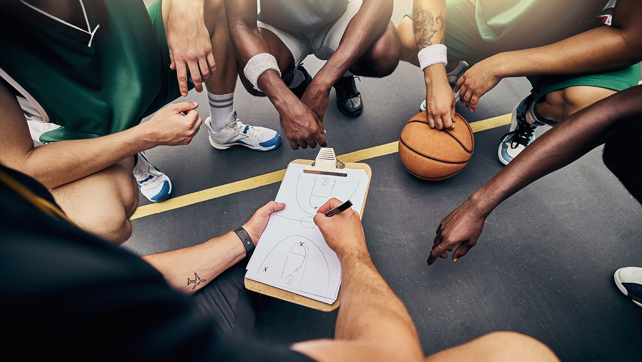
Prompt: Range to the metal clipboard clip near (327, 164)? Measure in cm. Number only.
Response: 95.1

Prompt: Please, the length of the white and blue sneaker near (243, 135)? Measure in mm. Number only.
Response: 276

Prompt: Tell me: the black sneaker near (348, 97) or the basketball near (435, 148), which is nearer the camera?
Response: basketball

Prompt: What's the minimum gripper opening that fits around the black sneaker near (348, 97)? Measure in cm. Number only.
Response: 10.0

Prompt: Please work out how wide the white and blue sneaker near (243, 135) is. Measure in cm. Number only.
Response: 12.9

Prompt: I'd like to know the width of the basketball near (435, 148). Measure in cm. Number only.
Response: 22.9

